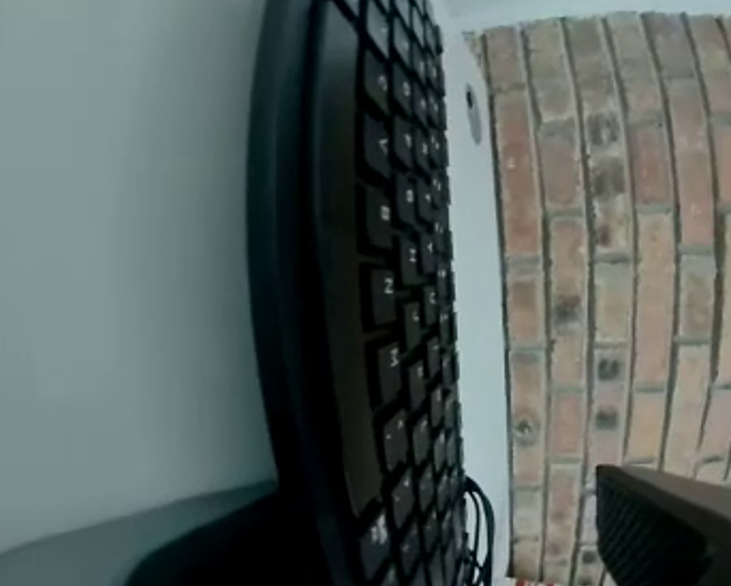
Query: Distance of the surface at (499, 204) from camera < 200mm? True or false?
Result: false
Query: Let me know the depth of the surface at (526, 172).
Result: The camera is 407mm from the surface at (526, 172).
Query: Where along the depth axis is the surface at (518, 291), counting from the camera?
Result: It's 428mm away.
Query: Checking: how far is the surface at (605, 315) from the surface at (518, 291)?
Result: 132mm or so.
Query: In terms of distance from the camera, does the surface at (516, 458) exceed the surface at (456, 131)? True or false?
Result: true
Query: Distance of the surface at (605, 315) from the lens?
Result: Depth: 363mm.
